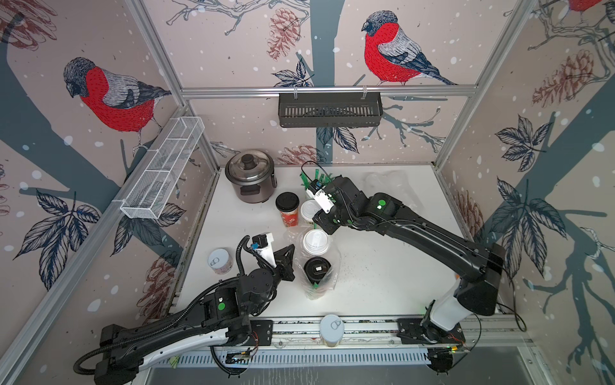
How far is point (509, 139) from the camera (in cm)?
77.2
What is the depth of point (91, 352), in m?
0.461
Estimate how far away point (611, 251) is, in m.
0.511
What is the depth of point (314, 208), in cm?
85.3
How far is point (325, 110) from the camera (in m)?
1.067
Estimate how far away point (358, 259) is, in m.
0.910
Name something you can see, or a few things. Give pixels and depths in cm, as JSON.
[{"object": "white can left side", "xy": [219, 260], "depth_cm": 85.6}, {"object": "black hanging wire basket", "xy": [334, 109], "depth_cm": 108.1}, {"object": "can on front rail", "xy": [331, 327], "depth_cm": 71.2}, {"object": "silver rice cooker", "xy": [251, 176], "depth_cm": 93.6}]
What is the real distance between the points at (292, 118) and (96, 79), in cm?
58.8
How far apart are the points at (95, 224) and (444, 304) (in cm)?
90.1
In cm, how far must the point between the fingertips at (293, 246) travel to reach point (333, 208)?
19.2
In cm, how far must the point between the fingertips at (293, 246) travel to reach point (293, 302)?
24.9
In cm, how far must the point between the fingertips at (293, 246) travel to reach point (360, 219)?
28.4
